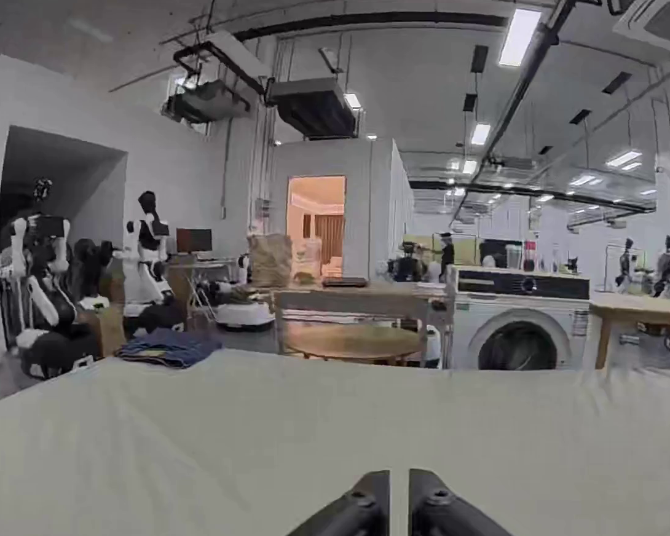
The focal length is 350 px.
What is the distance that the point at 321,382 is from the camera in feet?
2.68

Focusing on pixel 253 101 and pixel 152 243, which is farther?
pixel 253 101

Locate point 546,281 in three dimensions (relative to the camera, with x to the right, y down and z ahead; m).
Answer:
(0.828, 0.035, 1.208)

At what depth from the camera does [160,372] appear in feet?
2.67

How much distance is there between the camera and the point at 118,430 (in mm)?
500

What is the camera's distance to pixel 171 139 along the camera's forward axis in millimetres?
5155

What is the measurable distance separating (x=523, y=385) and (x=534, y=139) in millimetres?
8853

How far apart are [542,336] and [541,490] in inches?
42.25

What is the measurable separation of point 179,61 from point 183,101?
3.022 feet

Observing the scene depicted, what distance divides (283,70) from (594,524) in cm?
725.8

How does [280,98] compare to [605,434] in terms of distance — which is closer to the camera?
[605,434]

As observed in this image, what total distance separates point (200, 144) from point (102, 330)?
13.862 ft

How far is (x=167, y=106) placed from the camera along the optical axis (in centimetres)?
526.5

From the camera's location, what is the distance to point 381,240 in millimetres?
6320

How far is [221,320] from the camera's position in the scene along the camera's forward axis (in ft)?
12.68

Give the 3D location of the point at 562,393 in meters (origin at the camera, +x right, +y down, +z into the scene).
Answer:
(0.539, 0.289, 0.674)

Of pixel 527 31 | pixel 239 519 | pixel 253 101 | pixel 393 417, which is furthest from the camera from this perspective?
pixel 253 101

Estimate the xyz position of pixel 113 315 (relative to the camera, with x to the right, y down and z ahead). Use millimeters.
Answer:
(-1955, 341, 2702)

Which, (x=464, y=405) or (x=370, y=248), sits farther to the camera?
(x=370, y=248)

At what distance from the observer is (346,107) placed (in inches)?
224.33

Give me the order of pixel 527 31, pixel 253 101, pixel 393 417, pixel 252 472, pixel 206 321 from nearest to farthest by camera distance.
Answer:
pixel 252 472 → pixel 393 417 → pixel 527 31 → pixel 206 321 → pixel 253 101

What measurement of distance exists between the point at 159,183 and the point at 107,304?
9.349ft

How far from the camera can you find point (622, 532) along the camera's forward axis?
224mm
